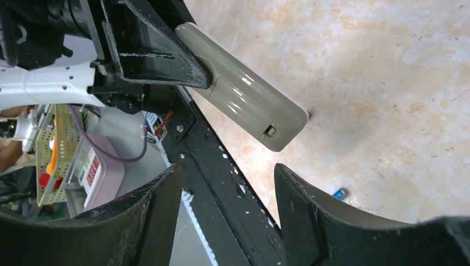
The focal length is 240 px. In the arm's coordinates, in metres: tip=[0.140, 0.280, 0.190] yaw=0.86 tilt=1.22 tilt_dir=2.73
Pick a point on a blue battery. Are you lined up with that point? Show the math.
Blue battery: pixel (343, 191)
Going straight down, the gripper lands at: (325, 180)
Gap right in the image ≈ 0.020 m
Gap up in the image ≈ -0.013 m
Image right, in the arm's axes = (cos(yaw), sin(yaw)) = (cos(0.86), sin(0.86)) = (0.652, 0.758)
Image up, in the arm's axes = (-sin(yaw), cos(yaw)) = (-0.758, 0.652)
Move = gap right × image right + gap up × image up = 0.020 × (0.652, 0.758) + (-0.013) × (-0.758, 0.652) = (0.023, 0.007) m
Goal = tip + move = (0.140, 0.280) + (0.023, 0.007) = (0.163, 0.287) m
Length of the move = √(0.023² + 0.007²) = 0.024 m
Lined up (within 0.02 m)? 0.024 ≥ 0.02, so no
